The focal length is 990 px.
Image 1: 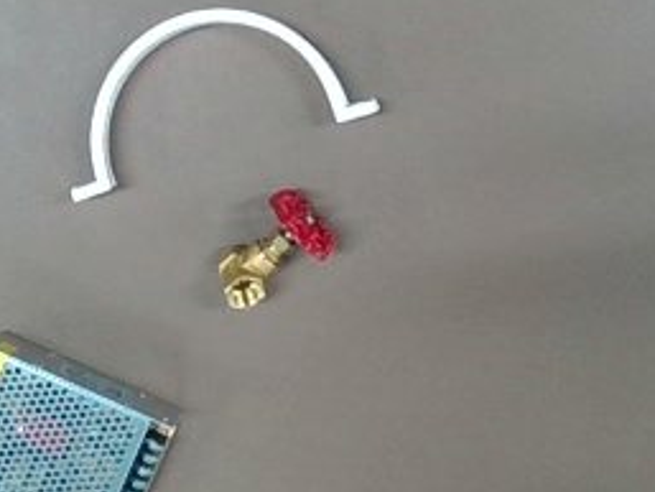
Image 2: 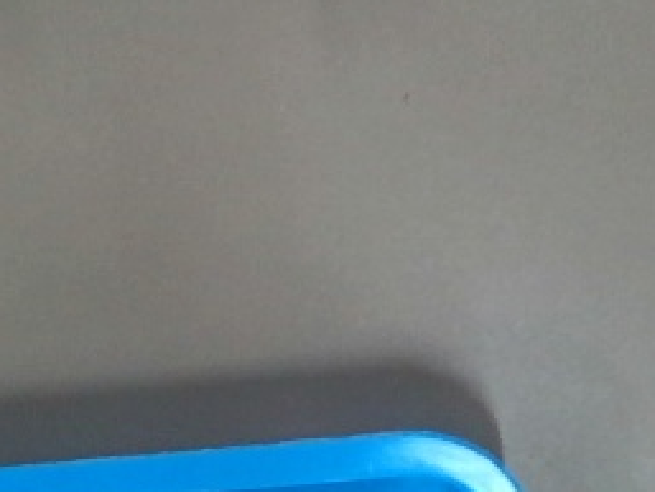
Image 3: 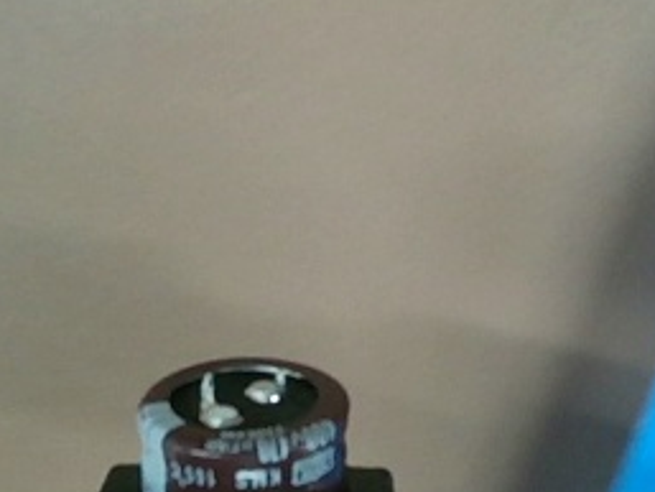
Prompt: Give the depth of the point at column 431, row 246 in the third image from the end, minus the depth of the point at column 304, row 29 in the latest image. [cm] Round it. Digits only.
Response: 42

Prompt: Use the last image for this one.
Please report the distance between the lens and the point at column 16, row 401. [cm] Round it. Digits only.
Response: 25

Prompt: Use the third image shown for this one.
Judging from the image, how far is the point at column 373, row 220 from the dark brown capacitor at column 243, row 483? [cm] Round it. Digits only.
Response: 11

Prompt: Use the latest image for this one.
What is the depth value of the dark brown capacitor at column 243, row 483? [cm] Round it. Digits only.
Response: 13

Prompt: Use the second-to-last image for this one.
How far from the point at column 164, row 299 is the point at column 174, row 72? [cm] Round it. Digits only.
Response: 8

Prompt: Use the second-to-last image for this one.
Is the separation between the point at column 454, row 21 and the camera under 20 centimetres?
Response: No

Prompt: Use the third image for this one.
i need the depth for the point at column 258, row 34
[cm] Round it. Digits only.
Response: 22

